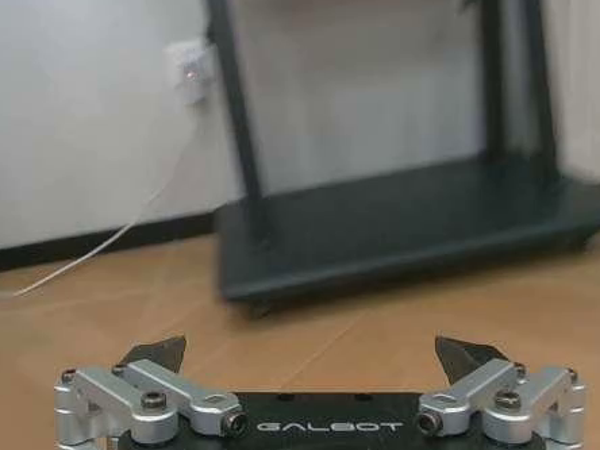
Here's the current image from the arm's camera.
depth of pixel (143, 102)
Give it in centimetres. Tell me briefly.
Estimated at 113.4 centimetres.

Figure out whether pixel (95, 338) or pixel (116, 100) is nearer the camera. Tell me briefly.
Looks like pixel (95, 338).

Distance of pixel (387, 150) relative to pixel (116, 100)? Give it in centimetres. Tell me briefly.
Roughly 61.0 centimetres.

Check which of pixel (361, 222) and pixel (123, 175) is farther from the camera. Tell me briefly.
Pixel (123, 175).

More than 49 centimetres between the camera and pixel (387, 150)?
yep

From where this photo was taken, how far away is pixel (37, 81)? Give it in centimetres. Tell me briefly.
Depth: 109.9 centimetres.

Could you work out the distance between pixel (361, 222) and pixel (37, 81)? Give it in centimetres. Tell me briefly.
Around 74.8 centimetres.

